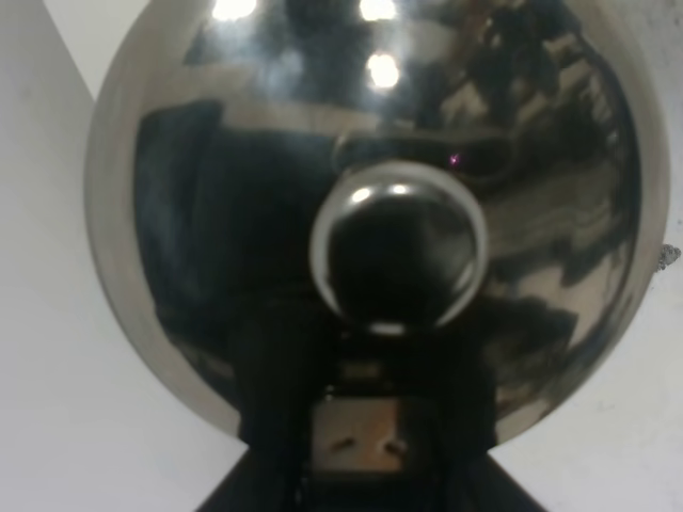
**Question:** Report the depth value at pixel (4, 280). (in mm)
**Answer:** 325 millimetres

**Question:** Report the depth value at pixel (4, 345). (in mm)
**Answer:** 328 millimetres

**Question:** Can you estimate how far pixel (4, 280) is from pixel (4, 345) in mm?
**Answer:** 33 millimetres

